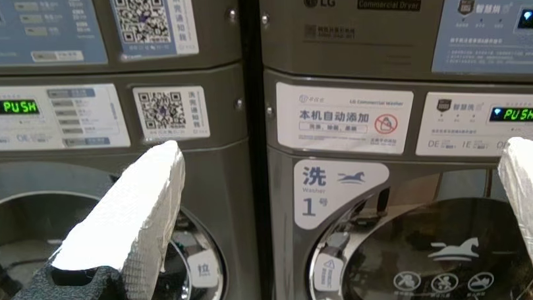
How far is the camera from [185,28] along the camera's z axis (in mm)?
584

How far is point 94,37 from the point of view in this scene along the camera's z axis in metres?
0.587

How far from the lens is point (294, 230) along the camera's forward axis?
0.767 metres

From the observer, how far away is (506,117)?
586 millimetres

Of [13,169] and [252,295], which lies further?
[252,295]

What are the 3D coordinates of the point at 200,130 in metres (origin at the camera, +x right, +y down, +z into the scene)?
(-0.097, -0.029, 0.676)

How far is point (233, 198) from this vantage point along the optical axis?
76.5 centimetres

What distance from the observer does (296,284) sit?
2.803ft

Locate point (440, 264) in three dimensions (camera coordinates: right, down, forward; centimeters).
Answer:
(33.6, 21.9, 79.5)

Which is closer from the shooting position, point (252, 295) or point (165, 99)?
point (165, 99)

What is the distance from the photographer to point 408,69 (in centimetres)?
56.2

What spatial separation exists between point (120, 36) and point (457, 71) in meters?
0.444

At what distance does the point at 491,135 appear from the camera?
1.989ft

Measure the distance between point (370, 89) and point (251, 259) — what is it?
45.1 centimetres

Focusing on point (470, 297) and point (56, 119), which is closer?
point (56, 119)

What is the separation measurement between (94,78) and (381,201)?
1.550ft

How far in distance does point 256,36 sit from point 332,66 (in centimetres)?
12.4

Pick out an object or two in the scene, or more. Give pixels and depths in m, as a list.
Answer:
- washers [431, 286]: 0.828 m
